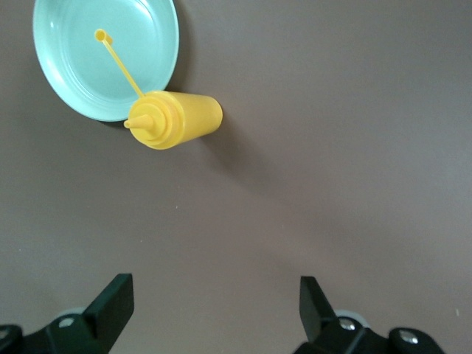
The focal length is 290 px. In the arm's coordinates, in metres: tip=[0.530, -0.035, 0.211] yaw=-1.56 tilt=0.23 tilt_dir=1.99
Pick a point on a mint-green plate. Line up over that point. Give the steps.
Mint-green plate: pixel (66, 44)
Going straight down, the gripper lands at: (262, 191)
Gap right in the image ≈ -0.261 m
Gap up in the image ≈ 0.192 m
Image right, in the arm's axes = (cos(yaw), sin(yaw)) = (cos(-1.56), sin(-1.56)) = (0.011, -1.000)
Image up, in the arm's axes = (-sin(yaw), cos(yaw)) = (1.000, 0.011)
Move = gap right × image right + gap up × image up = -0.261 × (0.011, -1.000) + 0.192 × (1.000, 0.011) = (0.189, 0.263) m
Goal = tip + move = (0.530, -0.035) + (0.189, 0.263) = (0.719, 0.228) m
Distance to move = √(0.189² + 0.263²) = 0.324 m
Lined up before the move (within 0.02 m)? 0.324 ≥ 0.02, so no
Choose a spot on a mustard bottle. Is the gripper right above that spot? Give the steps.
Mustard bottle: pixel (174, 119)
Going straight down, the gripper lands at: (262, 191)
Gap right in the image ≈ -0.052 m
Gap up in the image ≈ 0.092 m
Image right, in the arm's axes = (cos(yaw), sin(yaw)) = (cos(-1.56), sin(-1.56)) = (0.011, -1.000)
Image up, in the arm's axes = (-sin(yaw), cos(yaw)) = (1.000, 0.011)
Move = gap right × image right + gap up × image up = -0.052 × (0.011, -1.000) + 0.092 × (1.000, 0.011) = (0.091, 0.053) m
Goal = tip + move = (0.530, -0.035) + (0.091, 0.053) = (0.621, 0.018) m
Distance to move = √(0.091² + 0.053²) = 0.105 m
Lined up (within 0.02 m)? 0.105 ≥ 0.02, so no
